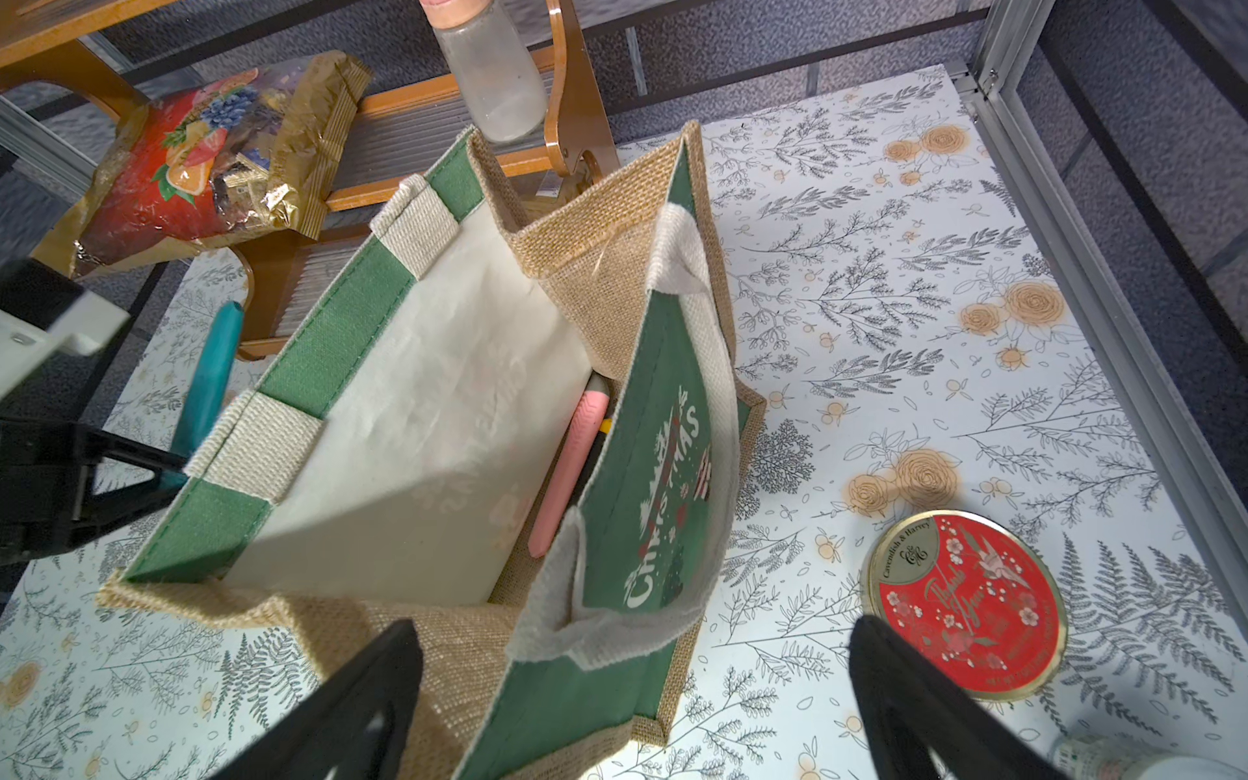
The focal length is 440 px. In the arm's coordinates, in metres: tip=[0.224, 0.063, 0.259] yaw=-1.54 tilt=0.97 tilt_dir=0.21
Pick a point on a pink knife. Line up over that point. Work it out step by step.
Pink knife: at (568, 465)
Spot straight below the gripper: (717, 643)
Error right in the image ~ -0.118 m
Error up in the image ~ 0.127 m
Image right, in the arm's axes = (cos(yaw), sin(yaw)) = (cos(-1.54), sin(-1.54)) = (0.031, -1.000)
Image up, in the arm's axes = (-sin(yaw), cos(yaw)) = (1.000, 0.031)
Move = error right * image right + error up * image up = -0.118 * (0.031, -1.000) + 0.127 * (1.000, 0.031) = (0.123, 0.122) m
New position = tip + move = (0.224, 0.063) + (0.123, 0.122) = (0.347, 0.185) m
Length of the move = sqrt(0.123**2 + 0.122**2) = 0.173 m
Lined up before moving (within 0.02 m)? 0.173 >= 0.02, so no
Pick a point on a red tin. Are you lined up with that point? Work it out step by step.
Red tin: at (965, 600)
Spot straight below the gripper: (717, 643)
Error right in the image ~ 0.151 m
Error up in the image ~ 0.022 m
Image right, in the arm's axes = (cos(yaw), sin(yaw)) = (cos(-1.54), sin(-1.54)) = (0.031, -1.000)
Image up, in the arm's axes = (-sin(yaw), cos(yaw)) = (1.000, 0.031)
Move = error right * image right + error up * image up = 0.151 * (0.031, -1.000) + 0.022 * (1.000, 0.031) = (0.027, -0.150) m
New position = tip + move = (0.224, 0.063) + (0.027, -0.150) = (0.251, -0.087) m
Length of the move = sqrt(0.027**2 + (-0.150)**2) = 0.152 m
Lined up (within 0.02 m)? 0.152 >= 0.02, so no
